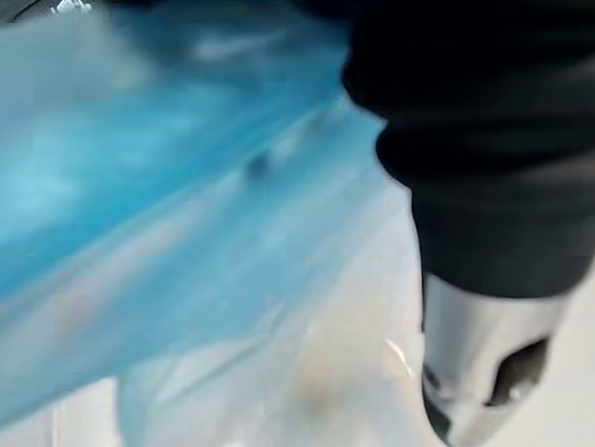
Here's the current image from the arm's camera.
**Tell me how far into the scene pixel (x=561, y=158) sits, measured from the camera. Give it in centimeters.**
7.0 centimetres.

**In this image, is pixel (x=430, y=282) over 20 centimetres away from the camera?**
Nope.

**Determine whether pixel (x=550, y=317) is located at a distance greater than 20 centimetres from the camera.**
Nope.

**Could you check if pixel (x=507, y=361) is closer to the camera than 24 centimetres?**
Yep.

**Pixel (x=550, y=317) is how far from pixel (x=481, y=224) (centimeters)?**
3.8 centimetres.

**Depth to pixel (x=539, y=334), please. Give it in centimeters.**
9.9 centimetres.

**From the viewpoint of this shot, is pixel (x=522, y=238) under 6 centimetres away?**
Nope.

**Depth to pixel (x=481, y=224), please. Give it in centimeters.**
8.2 centimetres.

